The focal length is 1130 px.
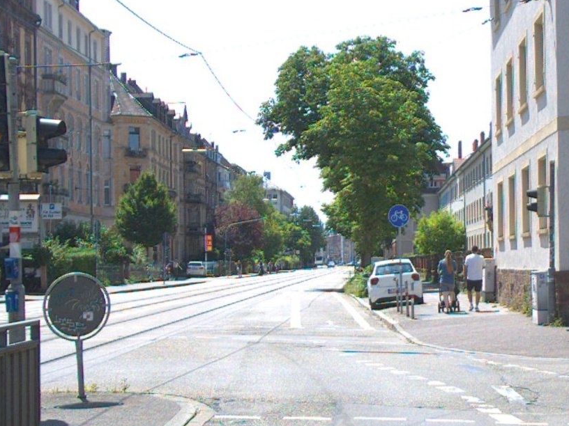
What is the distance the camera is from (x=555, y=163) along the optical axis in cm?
2320

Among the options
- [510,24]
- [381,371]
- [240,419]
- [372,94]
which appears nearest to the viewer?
[240,419]

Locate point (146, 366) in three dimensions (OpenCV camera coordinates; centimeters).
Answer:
(-199, 212, 1642)

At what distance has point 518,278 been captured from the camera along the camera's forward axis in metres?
29.2

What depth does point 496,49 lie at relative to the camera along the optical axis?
3335 cm

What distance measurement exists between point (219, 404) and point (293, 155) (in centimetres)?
5456

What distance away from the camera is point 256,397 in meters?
12.5

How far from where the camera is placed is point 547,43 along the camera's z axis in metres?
24.2

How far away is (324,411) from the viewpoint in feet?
37.5

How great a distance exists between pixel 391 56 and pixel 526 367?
159 ft

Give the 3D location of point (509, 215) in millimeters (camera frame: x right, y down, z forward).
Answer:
(6304, 65, 31271)

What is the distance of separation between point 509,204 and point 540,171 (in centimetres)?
550

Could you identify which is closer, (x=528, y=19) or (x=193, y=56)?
(x=193, y=56)

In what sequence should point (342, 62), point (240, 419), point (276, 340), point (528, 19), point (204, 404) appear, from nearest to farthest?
1. point (240, 419)
2. point (204, 404)
3. point (276, 340)
4. point (528, 19)
5. point (342, 62)

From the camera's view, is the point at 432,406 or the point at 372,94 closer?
the point at 432,406

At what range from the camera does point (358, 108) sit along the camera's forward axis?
51811 millimetres

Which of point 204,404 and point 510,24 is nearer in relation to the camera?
point 204,404

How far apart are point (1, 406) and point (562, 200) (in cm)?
1772

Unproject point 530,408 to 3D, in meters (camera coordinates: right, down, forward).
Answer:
(2.65, 2.00, 11.89)

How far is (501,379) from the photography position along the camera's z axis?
47.6ft

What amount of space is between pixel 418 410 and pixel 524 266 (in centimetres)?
1751

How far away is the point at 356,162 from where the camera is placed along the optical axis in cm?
5222

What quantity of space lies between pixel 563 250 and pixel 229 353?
8055 millimetres
